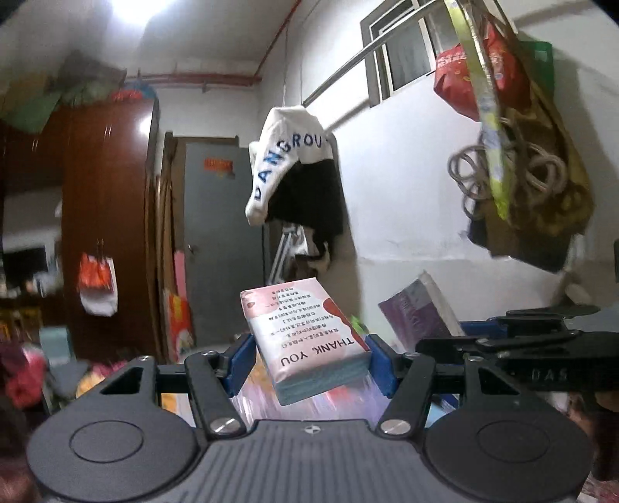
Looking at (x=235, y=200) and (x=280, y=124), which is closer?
(x=280, y=124)

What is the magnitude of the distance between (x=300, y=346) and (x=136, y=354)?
240.6cm

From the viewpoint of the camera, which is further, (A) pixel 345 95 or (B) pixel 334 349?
(A) pixel 345 95

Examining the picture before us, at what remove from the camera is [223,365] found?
0.365 ft

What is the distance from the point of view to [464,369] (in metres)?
0.087

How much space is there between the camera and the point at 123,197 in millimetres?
1886

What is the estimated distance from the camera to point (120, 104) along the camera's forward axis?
1748mm

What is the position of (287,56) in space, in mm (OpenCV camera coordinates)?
(-187, -1845, 1904)

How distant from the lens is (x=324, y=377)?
129mm

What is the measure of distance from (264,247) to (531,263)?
2.484 metres

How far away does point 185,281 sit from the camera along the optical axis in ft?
8.022

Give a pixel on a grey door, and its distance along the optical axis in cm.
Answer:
(221, 248), 257.4 cm

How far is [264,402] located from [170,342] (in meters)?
2.291

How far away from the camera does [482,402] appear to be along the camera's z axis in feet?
0.206

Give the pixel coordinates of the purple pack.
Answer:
(418, 313)

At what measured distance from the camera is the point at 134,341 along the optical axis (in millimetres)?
1978

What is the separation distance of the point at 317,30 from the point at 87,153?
2022mm

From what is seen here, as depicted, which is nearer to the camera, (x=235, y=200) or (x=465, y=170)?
(x=465, y=170)

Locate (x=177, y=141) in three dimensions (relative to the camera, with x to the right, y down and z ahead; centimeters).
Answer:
(-132.5, -134.5, 244.9)
